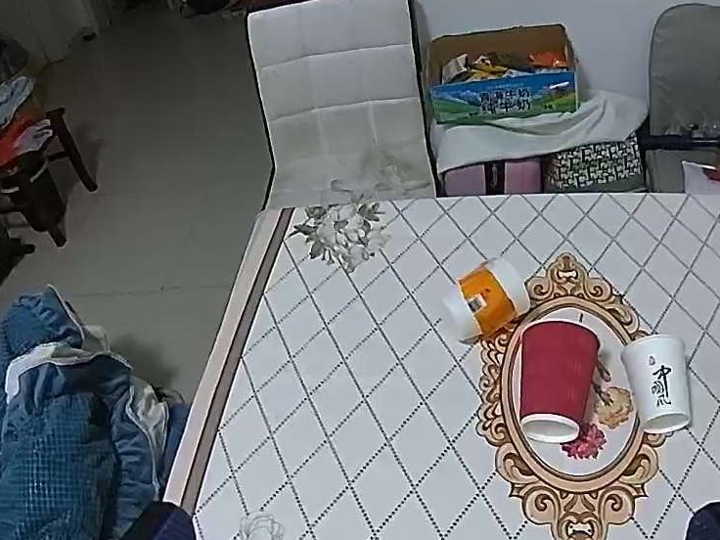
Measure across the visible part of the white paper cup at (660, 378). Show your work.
Actual size ≈ 10.7 cm
Edges: (648, 335), (675, 430)
Size in the image = √((675 - 648)² + (430 - 335)²) = 99 px
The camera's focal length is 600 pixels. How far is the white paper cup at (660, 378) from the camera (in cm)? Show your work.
Distance = focal length × actual size / size in the image = 600 × 10.7 / 99 = 64.8 cm
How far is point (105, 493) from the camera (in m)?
0.982
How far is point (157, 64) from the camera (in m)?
3.299
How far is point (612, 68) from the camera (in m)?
1.466
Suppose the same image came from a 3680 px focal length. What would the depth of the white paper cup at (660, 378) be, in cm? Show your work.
Distance = focal length × actual size / size in the image = 3680 × 10.7 / 99 = 397.7 cm
